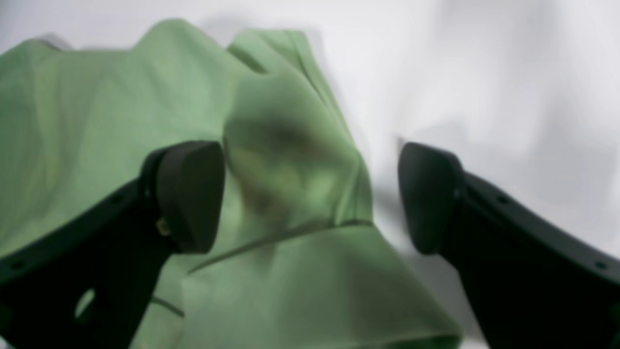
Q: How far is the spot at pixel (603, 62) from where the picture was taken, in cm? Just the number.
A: 9.6
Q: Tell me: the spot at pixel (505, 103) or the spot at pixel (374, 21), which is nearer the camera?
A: spot at pixel (505, 103)
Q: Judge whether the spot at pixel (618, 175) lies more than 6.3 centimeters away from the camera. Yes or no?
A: yes
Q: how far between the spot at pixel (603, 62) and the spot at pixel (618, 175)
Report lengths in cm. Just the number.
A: 4.2
